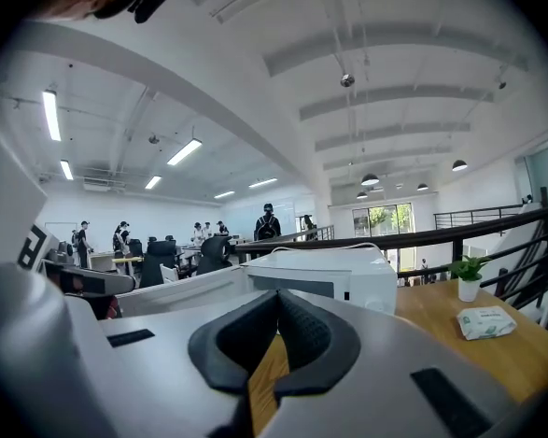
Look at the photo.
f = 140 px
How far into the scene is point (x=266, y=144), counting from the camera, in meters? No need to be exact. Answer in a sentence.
The range from the camera to point (x=266, y=144) is 1.66 meters.
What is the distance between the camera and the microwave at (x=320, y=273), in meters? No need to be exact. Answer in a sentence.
Relative to the camera, the microwave at (x=320, y=273) sits at a depth of 0.33 meters.
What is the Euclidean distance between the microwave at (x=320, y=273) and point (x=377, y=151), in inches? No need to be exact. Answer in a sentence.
Going straight from the microwave at (x=320, y=273) to point (x=377, y=151) covers 239 inches.
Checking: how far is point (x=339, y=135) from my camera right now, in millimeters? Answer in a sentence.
Relative to the camera, point (x=339, y=135) sits at a depth of 3799 millimeters.
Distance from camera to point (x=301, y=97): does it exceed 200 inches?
no
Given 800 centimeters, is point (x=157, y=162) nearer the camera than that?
yes
